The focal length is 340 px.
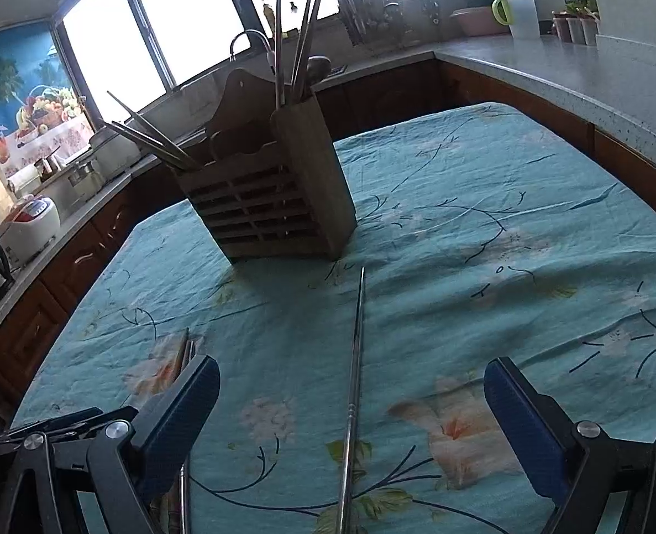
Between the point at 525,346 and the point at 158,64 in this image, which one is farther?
the point at 158,64

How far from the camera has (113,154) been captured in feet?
5.133

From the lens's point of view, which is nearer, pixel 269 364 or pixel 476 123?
pixel 269 364

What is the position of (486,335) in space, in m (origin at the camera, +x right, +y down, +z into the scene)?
(0.092, 0.040, 0.181)

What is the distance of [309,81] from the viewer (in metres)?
0.262

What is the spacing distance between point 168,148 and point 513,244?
31.5 cm

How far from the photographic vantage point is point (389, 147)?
46.5cm

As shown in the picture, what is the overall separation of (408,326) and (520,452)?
13.7 cm

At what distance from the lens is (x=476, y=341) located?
0.181 metres

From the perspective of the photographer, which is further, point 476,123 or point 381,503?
point 476,123

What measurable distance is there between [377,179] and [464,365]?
27.3cm

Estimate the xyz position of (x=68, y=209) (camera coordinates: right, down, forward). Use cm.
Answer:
(-143.8, -30.6, 145.8)

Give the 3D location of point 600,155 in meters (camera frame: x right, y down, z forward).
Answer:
(0.323, -0.133, 0.294)

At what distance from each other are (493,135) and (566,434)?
0.419 metres

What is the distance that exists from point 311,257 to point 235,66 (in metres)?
1.688

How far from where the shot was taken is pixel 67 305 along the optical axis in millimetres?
955

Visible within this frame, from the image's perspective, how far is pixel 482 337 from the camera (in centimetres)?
18.1

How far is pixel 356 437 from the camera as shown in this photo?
0.165 m

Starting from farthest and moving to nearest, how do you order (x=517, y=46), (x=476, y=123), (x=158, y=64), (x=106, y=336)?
(x=158, y=64) → (x=517, y=46) → (x=476, y=123) → (x=106, y=336)

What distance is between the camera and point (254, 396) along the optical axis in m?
0.214

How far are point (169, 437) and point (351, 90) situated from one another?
1.259 m

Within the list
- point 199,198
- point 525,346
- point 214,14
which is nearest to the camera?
point 525,346

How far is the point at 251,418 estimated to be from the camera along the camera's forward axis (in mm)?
200
